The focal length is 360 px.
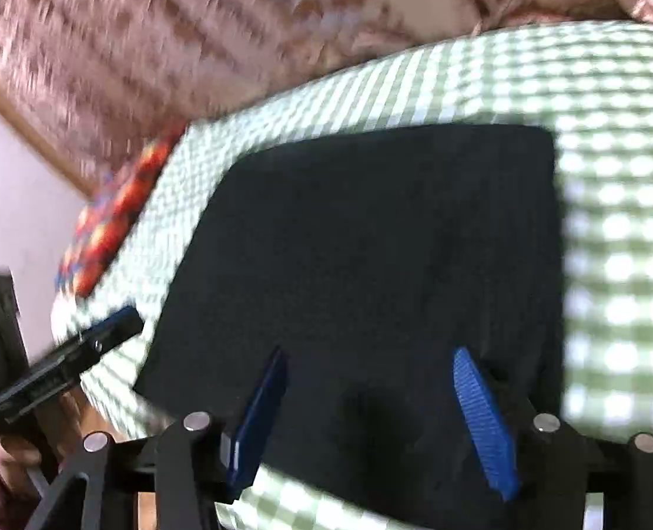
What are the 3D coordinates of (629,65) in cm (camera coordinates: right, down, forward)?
(28.6, -19.8, 21.6)

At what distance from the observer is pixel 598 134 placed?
8.21 inches

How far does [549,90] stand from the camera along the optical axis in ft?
0.849

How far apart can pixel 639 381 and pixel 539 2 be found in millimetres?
455

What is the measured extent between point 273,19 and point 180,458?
1.765 feet

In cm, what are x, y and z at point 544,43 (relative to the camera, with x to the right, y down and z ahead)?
(23.6, -25.1, 29.3)

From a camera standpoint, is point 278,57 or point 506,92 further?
point 278,57

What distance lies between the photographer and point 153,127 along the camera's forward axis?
80.5cm

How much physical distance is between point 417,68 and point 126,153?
2.819 ft

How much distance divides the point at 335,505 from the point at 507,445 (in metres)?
0.153

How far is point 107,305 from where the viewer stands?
0.535m

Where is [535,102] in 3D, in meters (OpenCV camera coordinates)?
(0.184, -0.148, 0.261)

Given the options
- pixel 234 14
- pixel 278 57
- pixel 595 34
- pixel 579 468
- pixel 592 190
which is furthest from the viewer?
pixel 278 57

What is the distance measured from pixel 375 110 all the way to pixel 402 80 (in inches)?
2.41

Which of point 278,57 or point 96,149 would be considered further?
point 96,149

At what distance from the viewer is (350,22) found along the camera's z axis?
0.431 meters

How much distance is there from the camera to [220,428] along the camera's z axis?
8.1 cm

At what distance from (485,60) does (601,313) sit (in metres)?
0.317

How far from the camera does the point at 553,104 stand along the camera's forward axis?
0.248m

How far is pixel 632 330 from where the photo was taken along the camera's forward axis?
5.36 inches

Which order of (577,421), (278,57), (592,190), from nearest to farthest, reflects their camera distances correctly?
1. (577,421)
2. (592,190)
3. (278,57)

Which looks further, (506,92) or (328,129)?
(328,129)

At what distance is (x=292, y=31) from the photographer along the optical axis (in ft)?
1.473
